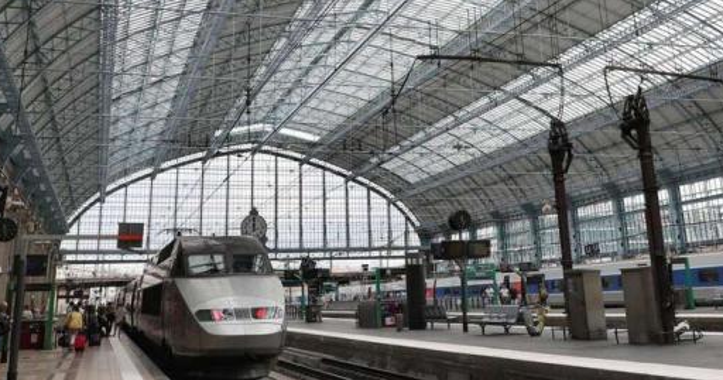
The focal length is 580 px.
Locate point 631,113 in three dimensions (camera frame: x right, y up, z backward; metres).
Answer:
(6.72, 1.89, -14.71)

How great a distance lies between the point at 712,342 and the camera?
41.8ft

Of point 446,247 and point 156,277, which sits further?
point 446,247

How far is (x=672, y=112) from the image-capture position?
42566 mm

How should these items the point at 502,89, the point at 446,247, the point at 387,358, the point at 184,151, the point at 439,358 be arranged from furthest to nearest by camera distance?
the point at 184,151 > the point at 502,89 > the point at 446,247 > the point at 387,358 > the point at 439,358

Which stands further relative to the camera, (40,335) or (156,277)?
(40,335)

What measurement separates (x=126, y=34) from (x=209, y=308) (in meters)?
23.5

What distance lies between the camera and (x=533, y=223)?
60.1m

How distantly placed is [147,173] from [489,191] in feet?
120

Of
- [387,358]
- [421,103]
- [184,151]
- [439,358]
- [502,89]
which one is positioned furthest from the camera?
[184,151]

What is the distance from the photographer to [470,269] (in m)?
34.8

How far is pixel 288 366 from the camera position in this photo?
1758 cm

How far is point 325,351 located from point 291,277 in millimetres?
17254

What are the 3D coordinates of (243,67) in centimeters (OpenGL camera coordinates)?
(-858, 889, -4203)

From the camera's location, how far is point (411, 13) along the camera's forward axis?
35425mm

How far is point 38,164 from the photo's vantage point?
3178 centimetres

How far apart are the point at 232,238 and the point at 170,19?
21.4 m

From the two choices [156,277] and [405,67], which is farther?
[405,67]

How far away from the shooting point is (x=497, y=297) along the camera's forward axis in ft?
99.6

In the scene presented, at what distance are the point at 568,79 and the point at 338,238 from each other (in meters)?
33.9

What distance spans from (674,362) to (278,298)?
6803 millimetres

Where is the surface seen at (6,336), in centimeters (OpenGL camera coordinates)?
(-959, -396, -1518)

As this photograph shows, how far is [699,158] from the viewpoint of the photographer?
4401cm
